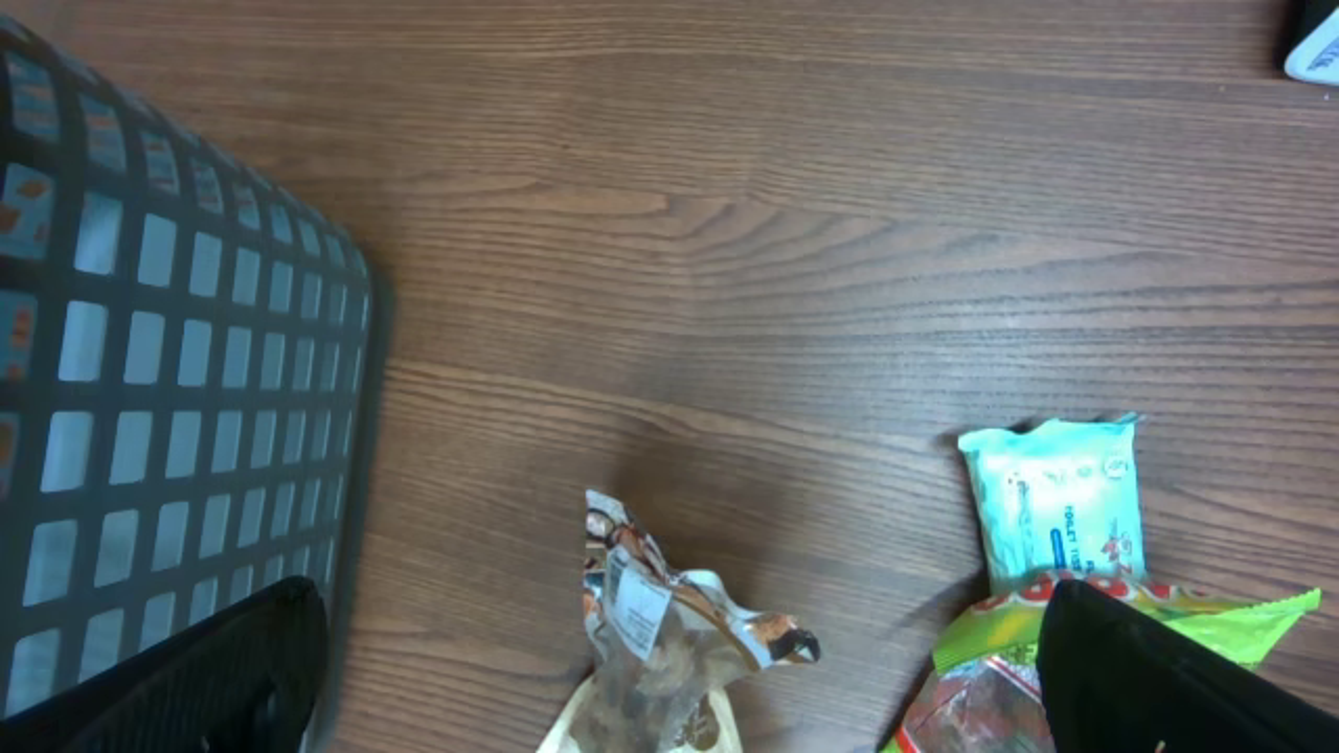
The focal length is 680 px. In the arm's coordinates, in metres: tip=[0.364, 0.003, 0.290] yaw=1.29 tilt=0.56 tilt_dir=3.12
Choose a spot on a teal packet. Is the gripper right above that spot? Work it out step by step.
Teal packet: pixel (1053, 471)
Going straight down, the gripper lands at: (755, 483)
Gap right in the picture ≈ 0.144 m
Gap up in the picture ≈ 0.009 m
Picture right, in the arm's axes = (cos(yaw), sin(yaw)) = (cos(1.29), sin(1.29)) = (0.277, 0.961)
Picture up, in the arm's axes = (-sin(yaw), cos(yaw)) = (-0.961, 0.277)
Move = gap right × picture right + gap up × picture up = 0.144 × (0.277, 0.961) + 0.009 × (-0.961, 0.277) = (0.031, 0.141) m
Goal = tip + move = (0.364, 0.003) + (0.031, 0.141) = (0.395, 0.144) m
Length of the move = √(0.031² + 0.141²) = 0.144 m
Lined up (within 0.02 m)? 0.144 ≥ 0.02, so no
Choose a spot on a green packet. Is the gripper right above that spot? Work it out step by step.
Green packet: pixel (1235, 626)
Going straight down, the gripper lands at: (755, 483)
Gap right in the picture ≈ 0.192 m
Gap up in the picture ≈ -0.049 m
Picture right, in the arm's axes = (cos(yaw), sin(yaw)) = (cos(1.29), sin(1.29)) = (0.277, 0.961)
Picture up, in the arm's axes = (-sin(yaw), cos(yaw)) = (-0.961, 0.277)
Move = gap right × picture right + gap up × picture up = 0.192 × (0.277, 0.961) + (-0.049) × (-0.961, 0.277) = (0.100, 0.171) m
Goal = tip + move = (0.364, 0.003) + (0.100, 0.171) = (0.464, 0.174) m
Length of the move = √(0.100² + 0.171²) = 0.198 m
Lined up (within 0.02 m)? 0.198 ≥ 0.02, so no
